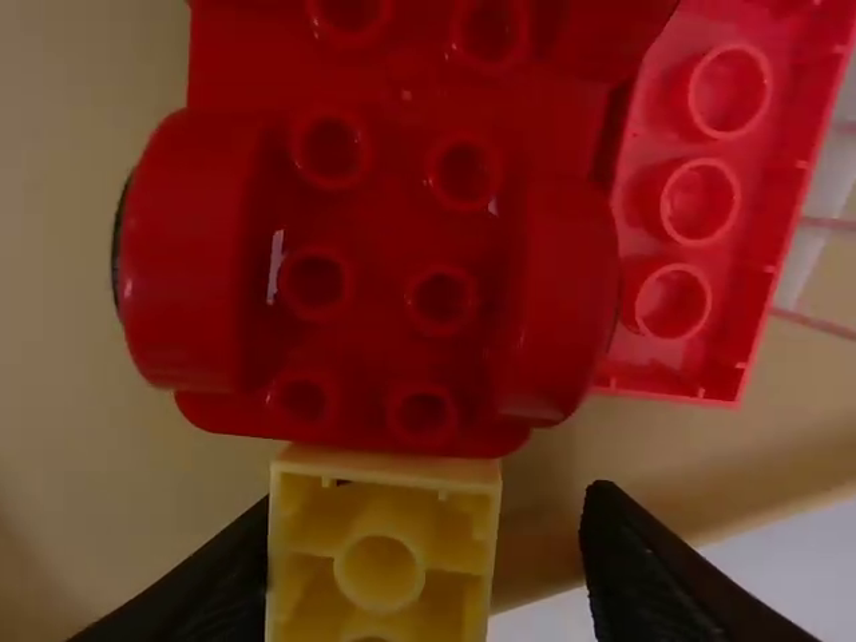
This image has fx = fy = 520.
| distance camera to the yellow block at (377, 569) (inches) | 2.8 |
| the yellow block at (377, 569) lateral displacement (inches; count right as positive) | -0.3 |
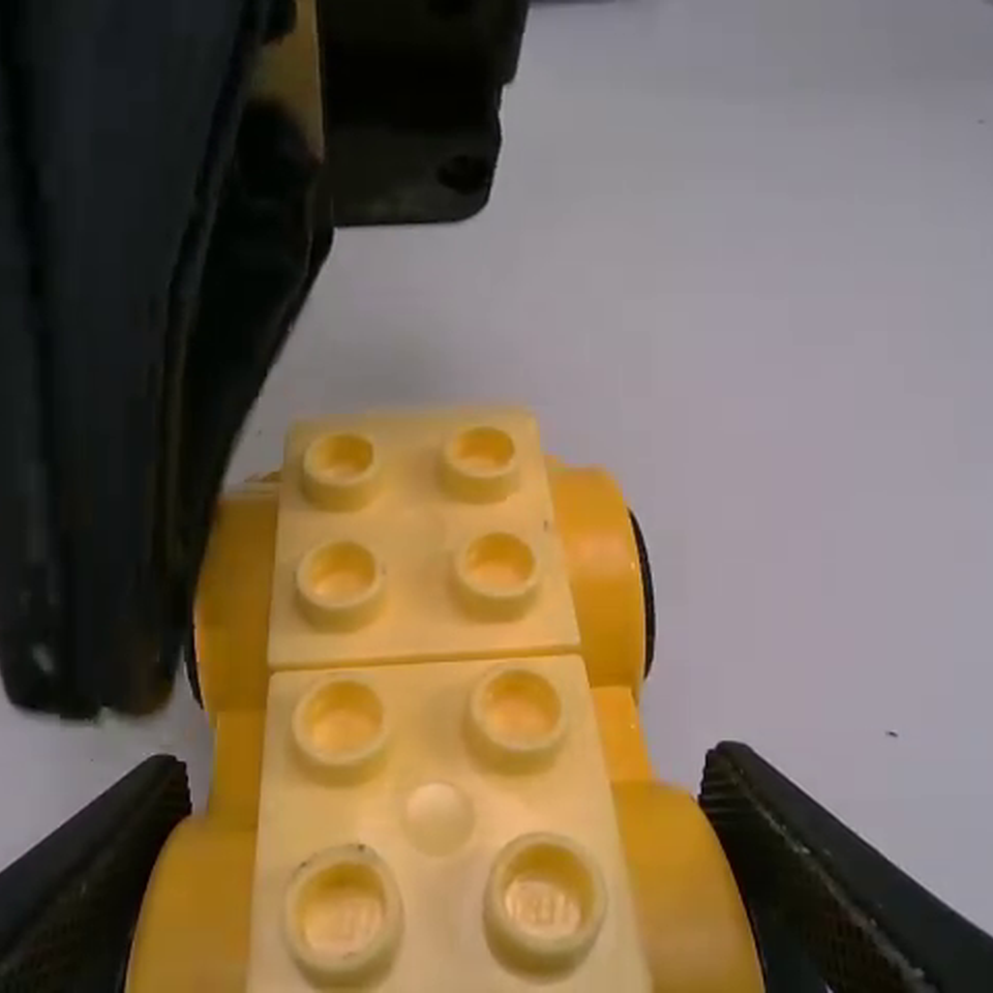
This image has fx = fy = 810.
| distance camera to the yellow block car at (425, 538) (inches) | 3.5 |
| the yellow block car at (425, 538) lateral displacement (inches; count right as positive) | -0.1 |
